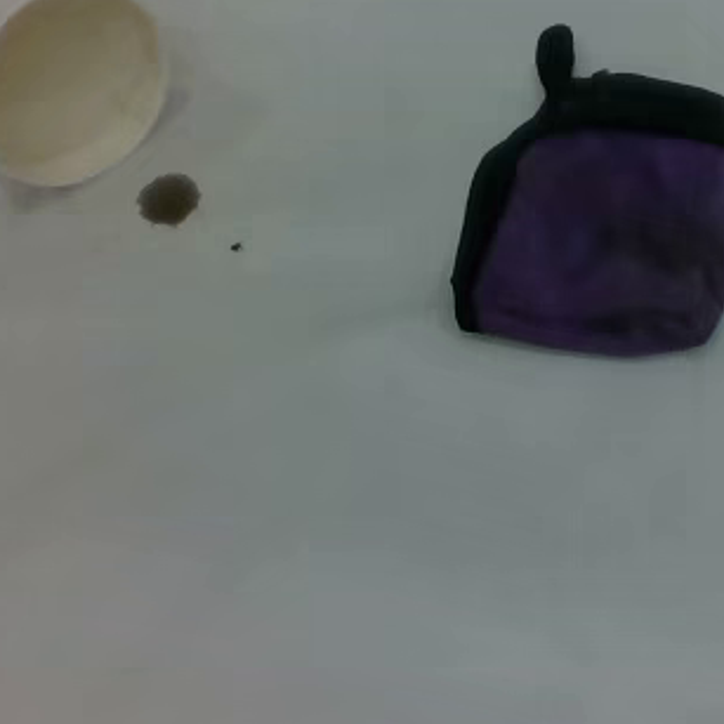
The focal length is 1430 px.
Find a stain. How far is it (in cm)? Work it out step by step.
Pixel: (170, 196)
Endpoints: (147, 220), (190, 177)
Apparent size = sqrt((190 - 147)^2 + (220 - 177)^2) = 61 px
Real size ≈ 2.6 cm
Depth = focal length * real size / apparent size = 1430 * 2.6 / 61 = 61.0 cm
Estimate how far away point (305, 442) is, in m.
0.53
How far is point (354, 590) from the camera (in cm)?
49.7
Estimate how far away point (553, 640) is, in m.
0.48
